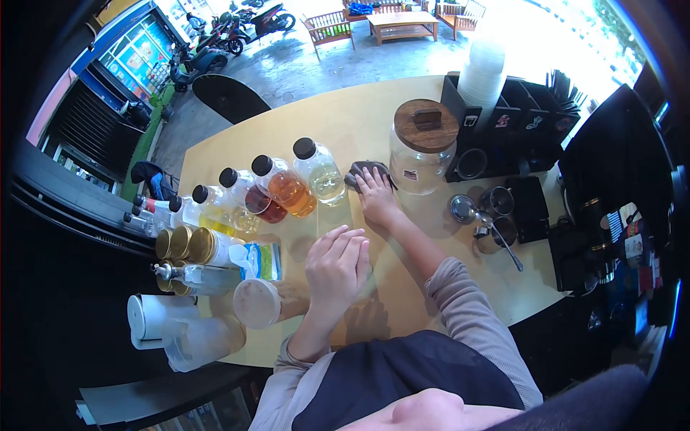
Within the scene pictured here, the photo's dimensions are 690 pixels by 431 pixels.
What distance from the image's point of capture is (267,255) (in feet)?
1.712

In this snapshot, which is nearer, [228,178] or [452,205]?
[228,178]

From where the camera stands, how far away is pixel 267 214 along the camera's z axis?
54.8cm

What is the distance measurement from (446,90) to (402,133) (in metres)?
0.180

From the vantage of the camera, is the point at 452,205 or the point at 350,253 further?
the point at 452,205

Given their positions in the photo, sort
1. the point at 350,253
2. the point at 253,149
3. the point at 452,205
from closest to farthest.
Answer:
the point at 350,253 → the point at 452,205 → the point at 253,149

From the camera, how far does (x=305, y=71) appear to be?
2.654 metres

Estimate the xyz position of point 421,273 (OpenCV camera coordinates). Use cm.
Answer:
(15.1, 10.7, 43.9)

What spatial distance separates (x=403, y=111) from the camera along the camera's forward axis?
1.249 ft

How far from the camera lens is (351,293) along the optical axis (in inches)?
11.52

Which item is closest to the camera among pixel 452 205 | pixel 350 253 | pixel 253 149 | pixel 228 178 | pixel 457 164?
pixel 350 253

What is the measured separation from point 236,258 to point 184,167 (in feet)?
1.884

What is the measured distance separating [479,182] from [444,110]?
265 mm

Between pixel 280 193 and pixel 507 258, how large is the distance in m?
0.599

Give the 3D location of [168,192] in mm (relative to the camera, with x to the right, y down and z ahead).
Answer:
(-1961, -321, 1779)

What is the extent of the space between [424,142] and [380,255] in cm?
28.3

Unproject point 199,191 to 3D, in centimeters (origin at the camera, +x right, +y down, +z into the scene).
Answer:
(-32.0, -6.6, 39.0)

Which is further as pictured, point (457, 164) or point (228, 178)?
point (457, 164)

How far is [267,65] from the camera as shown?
3011mm

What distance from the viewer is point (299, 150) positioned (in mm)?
371

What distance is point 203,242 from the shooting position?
16.63 inches

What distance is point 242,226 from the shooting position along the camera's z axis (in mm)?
584

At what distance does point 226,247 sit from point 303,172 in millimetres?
262
